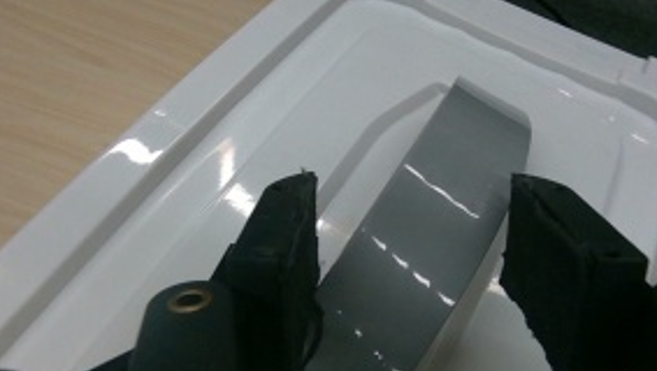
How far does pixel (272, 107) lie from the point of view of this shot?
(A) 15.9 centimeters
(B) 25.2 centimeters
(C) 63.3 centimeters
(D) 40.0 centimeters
(B) 25.2 centimeters
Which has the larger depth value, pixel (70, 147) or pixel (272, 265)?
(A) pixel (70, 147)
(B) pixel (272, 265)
(A) pixel (70, 147)
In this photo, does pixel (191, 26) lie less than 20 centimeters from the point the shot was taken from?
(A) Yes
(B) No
(B) No
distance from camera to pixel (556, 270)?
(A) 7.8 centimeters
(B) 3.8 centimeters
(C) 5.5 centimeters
(A) 7.8 centimeters
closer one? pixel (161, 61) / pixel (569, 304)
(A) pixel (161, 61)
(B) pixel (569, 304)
(B) pixel (569, 304)
